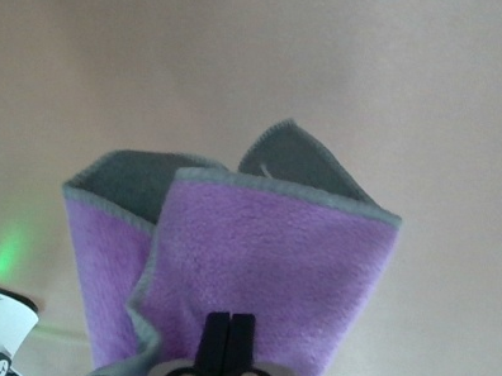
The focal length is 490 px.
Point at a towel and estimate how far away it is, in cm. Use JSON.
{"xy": [278, 239], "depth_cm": 16.2}
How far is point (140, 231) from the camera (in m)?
0.183
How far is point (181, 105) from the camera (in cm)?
44.5
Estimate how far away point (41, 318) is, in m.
0.883
